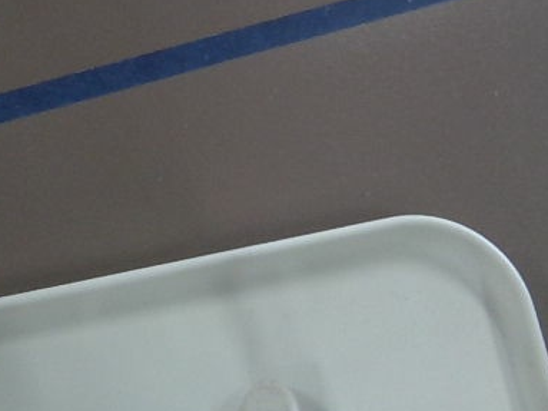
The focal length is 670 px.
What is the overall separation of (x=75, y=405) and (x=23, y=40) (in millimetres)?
118

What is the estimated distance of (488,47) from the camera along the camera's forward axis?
0.221 m

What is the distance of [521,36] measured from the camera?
0.222m

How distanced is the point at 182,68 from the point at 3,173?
67 millimetres

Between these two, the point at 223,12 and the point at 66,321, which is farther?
the point at 223,12

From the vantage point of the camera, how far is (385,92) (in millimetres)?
218

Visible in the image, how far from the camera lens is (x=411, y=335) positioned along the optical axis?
0.660ft

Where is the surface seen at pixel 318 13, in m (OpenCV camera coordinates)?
(0.015, -0.064, 0.222)

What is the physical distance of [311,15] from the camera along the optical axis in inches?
8.75

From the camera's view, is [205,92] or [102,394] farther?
[205,92]

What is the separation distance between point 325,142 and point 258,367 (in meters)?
0.073

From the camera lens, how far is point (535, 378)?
194 mm

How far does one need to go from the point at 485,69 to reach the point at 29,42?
151 millimetres

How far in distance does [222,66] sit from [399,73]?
58 millimetres

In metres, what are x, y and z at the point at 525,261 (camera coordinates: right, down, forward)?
(0.078, 0.017, 0.208)

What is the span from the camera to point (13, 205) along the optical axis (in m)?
0.208

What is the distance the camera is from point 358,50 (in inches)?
8.67

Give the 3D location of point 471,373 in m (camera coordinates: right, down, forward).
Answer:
(0.059, 0.050, 0.199)

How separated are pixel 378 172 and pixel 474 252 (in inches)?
1.51

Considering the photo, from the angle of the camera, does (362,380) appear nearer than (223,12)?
Yes

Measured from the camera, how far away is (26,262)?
0.204 meters
